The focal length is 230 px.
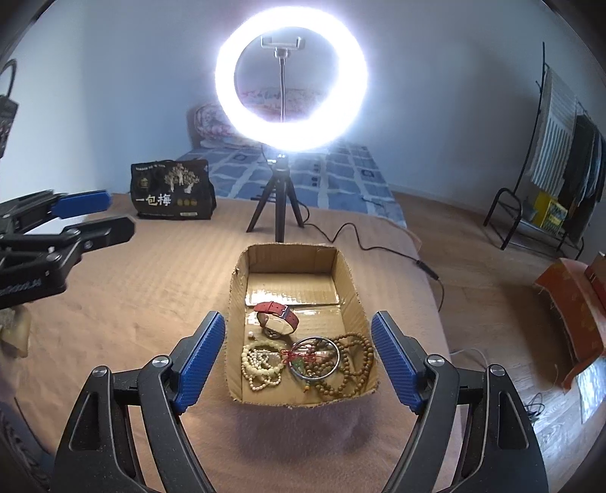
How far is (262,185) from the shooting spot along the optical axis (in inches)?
30.12

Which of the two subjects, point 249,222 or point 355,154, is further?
point 355,154

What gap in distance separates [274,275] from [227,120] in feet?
3.189

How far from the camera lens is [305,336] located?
13.00 inches

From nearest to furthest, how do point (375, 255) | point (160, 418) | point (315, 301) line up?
point (160, 418)
point (315, 301)
point (375, 255)

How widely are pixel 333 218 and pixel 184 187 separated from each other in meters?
0.386

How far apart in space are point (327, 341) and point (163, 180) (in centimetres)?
51.9

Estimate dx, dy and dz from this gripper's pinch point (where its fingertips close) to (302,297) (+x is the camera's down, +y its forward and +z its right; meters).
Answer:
(0.038, 0.252, 0.007)

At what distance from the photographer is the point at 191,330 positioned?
318 millimetres

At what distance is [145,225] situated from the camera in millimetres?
515

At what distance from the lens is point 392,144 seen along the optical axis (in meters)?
1.440

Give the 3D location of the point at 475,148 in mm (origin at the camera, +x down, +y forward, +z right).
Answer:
(-801, 1277, 1367)

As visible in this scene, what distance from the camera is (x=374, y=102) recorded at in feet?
4.175

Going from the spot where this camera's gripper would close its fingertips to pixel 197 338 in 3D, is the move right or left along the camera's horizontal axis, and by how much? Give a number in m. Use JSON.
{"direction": "left", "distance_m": 0.044}

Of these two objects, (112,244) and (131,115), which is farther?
(131,115)

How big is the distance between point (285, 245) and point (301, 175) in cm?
54.9

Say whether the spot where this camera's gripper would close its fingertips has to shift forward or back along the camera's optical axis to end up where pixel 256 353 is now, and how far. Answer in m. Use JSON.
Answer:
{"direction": "forward", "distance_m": 0.164}

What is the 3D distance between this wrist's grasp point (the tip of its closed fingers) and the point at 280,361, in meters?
0.198

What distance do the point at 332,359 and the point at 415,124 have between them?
1.649m

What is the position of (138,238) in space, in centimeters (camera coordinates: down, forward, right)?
(-3.3, 47.4, -39.0)

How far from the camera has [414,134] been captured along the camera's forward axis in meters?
1.355

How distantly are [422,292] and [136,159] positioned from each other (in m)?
1.053

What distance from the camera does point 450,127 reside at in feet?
4.096

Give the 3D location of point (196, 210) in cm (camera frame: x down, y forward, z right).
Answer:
(-10.4, 53.5, -25.3)

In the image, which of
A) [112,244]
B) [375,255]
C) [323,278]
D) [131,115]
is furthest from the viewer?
[131,115]

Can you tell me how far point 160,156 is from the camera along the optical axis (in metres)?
0.873

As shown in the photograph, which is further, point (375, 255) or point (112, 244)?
point (375, 255)
